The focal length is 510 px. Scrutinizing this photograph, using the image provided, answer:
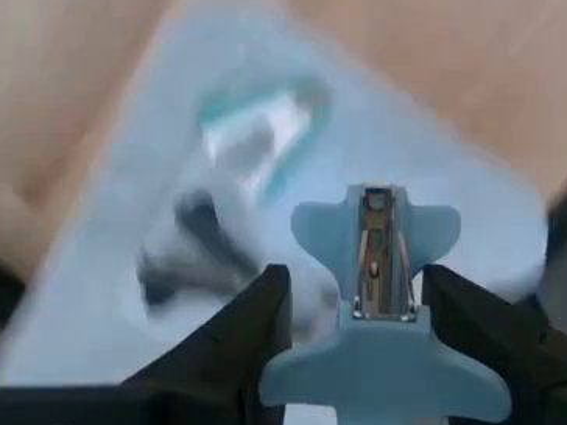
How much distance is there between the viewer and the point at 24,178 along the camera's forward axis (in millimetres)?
283

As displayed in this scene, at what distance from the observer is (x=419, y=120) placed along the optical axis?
9.02 inches

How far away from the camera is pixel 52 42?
255 mm

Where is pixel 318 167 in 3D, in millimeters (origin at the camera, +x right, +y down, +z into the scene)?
(17, -22, 242)

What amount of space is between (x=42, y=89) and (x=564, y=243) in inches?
10.67

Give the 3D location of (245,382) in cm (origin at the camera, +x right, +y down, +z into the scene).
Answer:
(-0.5, 2.1, 6.2)

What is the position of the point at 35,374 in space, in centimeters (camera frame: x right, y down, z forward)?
(-14.4, 9.4, 30.4)

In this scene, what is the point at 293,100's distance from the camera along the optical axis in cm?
23.7

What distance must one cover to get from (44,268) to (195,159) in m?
0.12

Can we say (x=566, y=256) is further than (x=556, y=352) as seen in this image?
Yes

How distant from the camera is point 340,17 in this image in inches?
8.78

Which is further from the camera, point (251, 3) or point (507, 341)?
point (251, 3)

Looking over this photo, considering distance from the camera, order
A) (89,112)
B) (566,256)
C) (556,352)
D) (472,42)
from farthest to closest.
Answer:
(89,112)
(566,256)
(472,42)
(556,352)

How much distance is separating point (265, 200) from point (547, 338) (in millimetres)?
187

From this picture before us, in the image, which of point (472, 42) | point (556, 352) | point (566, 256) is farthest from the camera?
point (566, 256)

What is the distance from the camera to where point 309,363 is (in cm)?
7.1

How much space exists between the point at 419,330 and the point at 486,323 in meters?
0.02

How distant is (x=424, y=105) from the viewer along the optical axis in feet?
0.74

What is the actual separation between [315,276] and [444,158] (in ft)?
0.27

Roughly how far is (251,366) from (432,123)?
189 mm

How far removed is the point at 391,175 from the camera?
0.24 metres

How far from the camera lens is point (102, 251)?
282 millimetres

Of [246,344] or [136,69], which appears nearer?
[246,344]
